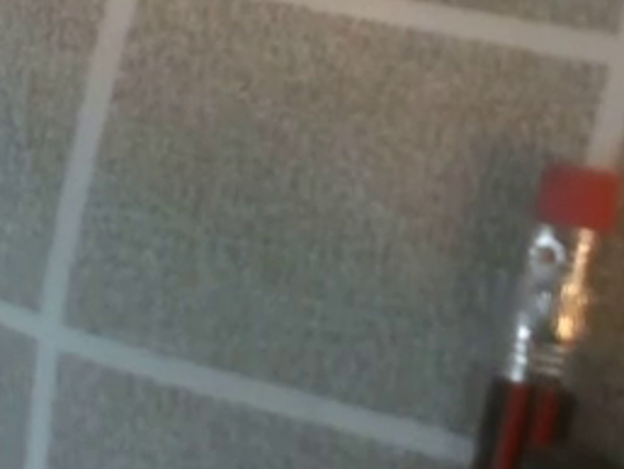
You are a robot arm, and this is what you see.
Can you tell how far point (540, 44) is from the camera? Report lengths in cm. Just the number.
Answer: 14.1
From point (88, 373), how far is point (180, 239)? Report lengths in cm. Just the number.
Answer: 1.7
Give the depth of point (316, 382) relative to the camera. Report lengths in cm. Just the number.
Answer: 14.6
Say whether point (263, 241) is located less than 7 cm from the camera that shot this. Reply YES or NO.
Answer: NO
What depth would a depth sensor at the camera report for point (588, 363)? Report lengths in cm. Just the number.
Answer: 14.0
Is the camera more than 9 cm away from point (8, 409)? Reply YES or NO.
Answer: YES
